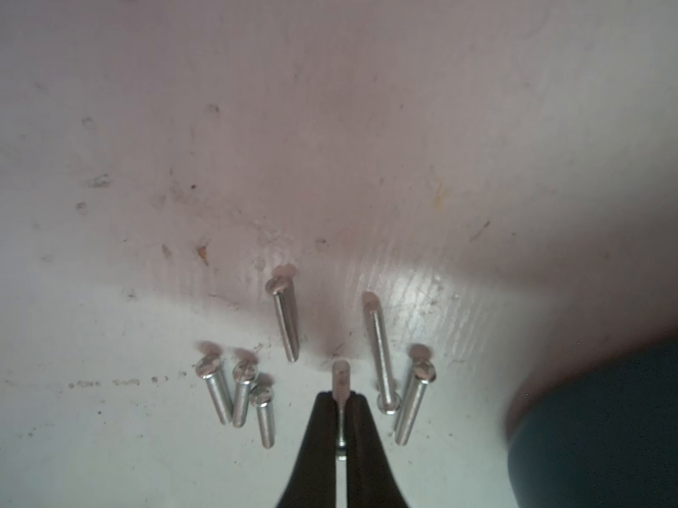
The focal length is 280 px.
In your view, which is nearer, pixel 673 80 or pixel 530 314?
pixel 673 80

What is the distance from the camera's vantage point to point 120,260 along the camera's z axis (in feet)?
0.322

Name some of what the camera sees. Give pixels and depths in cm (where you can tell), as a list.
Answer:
- counter (372, 131): 7.6 cm
- storage box (637, 418)

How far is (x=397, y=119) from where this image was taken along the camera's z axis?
7.5cm

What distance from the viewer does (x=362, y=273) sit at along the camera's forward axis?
0.094 m

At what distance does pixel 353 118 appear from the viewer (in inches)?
2.97

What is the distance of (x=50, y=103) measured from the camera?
79 millimetres

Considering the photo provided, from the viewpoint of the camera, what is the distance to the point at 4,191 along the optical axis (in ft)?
0.296

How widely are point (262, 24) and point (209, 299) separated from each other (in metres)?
0.081

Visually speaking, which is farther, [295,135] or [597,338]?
[597,338]

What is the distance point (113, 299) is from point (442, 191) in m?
0.120

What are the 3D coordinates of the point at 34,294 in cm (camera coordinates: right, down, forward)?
(-11.4, 1.4, 10.7)

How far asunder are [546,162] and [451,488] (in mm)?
145

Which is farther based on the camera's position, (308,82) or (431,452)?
(431,452)

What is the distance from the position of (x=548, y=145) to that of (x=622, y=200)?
1.09 inches

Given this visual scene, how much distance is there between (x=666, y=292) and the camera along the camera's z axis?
0.089 metres

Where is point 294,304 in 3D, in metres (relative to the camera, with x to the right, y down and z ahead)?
(-0.016, 0.017, 0.101)

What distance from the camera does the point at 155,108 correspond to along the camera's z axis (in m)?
0.077
